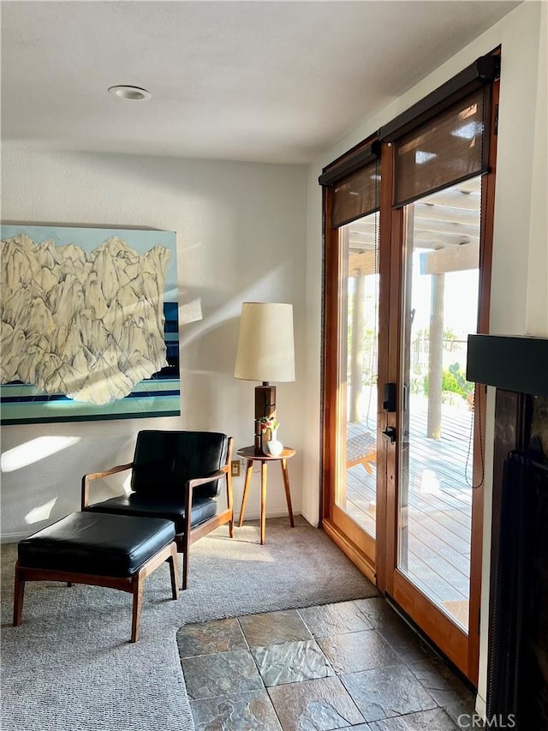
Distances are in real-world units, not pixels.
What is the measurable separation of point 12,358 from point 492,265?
2942 millimetres

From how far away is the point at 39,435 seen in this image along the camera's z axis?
376 cm

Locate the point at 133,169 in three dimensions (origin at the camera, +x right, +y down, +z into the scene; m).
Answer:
(-0.93, -1.30, 3.79)

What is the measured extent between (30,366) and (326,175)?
7.34 ft

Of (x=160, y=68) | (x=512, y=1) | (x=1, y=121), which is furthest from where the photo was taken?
(x=1, y=121)

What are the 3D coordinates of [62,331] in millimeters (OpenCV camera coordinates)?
(-1370, -221, 3713)

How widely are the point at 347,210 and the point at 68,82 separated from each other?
1644 millimetres

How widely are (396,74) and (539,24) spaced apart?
753 mm

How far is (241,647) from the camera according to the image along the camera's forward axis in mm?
2559

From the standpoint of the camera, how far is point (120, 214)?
3.80 metres

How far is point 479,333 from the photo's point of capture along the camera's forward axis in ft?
7.00

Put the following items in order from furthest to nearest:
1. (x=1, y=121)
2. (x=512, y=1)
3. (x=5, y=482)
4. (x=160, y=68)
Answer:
(x=5, y=482) → (x=1, y=121) → (x=160, y=68) → (x=512, y=1)

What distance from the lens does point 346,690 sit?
7.45 ft

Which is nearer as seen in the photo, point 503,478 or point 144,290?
point 503,478

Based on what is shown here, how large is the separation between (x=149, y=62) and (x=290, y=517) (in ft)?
9.38

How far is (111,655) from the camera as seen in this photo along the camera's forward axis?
8.16 ft

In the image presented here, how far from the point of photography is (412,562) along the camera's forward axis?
9.07 ft

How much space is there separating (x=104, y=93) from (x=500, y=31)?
1.73 metres

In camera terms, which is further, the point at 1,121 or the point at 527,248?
the point at 1,121

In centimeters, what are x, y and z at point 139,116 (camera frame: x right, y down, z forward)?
(-70, -130, 300)

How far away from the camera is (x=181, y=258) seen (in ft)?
12.8

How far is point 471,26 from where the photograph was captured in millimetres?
2049
